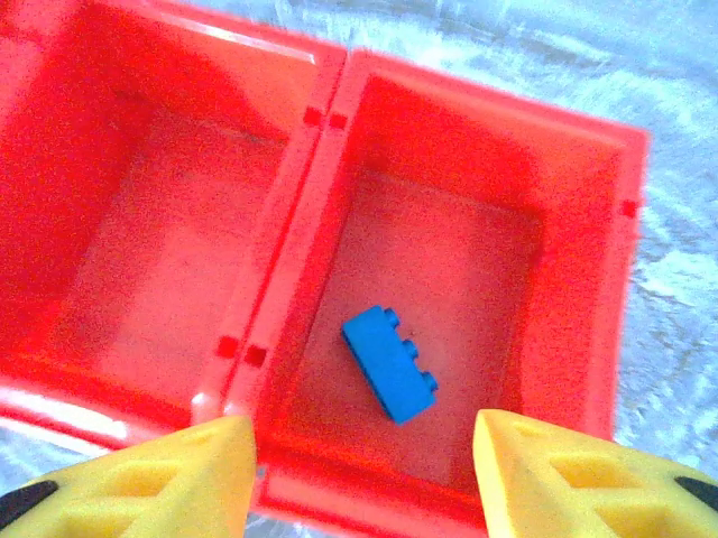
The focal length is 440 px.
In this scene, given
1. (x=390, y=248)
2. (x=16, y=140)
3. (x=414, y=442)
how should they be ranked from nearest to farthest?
(x=16, y=140)
(x=414, y=442)
(x=390, y=248)

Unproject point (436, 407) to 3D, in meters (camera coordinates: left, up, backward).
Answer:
(-0.037, -0.066, -0.210)

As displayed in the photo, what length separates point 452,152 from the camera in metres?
0.203

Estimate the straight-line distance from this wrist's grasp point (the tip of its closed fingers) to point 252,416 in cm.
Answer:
5.5

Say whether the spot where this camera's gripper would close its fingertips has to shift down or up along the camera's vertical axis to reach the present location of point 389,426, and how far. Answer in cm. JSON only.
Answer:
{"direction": "down", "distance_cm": 4.0}

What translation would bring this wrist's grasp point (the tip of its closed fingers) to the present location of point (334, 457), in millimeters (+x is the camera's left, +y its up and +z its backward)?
(13, -51, -106)

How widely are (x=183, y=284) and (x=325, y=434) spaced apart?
102 mm

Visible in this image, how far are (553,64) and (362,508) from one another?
0.872 ft

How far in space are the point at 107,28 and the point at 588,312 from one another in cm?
22.3

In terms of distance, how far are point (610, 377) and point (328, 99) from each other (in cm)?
13.9

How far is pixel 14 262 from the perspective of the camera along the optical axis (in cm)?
18.2

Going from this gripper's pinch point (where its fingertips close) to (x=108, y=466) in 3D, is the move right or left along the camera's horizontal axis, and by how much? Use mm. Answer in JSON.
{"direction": "left", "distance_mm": 41}

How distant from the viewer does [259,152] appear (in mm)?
239

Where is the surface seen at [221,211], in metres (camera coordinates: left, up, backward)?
(0.073, 0.031, -0.230)

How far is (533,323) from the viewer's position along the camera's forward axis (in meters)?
0.198

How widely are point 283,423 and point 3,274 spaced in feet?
0.439

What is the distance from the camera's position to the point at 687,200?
9.69 inches

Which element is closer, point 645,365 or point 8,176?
point 8,176

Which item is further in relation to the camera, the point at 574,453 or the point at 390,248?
the point at 390,248

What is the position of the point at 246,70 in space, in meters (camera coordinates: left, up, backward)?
(0.050, 0.087, -0.189)

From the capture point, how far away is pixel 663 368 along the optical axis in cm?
22.2

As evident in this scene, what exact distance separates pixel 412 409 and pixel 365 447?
42 millimetres

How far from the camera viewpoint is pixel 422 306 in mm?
222

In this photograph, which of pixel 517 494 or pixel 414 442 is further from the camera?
pixel 414 442

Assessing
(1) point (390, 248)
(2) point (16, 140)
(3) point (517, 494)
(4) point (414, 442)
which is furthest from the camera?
(1) point (390, 248)

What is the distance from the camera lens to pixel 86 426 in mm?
169

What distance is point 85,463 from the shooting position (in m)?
0.070
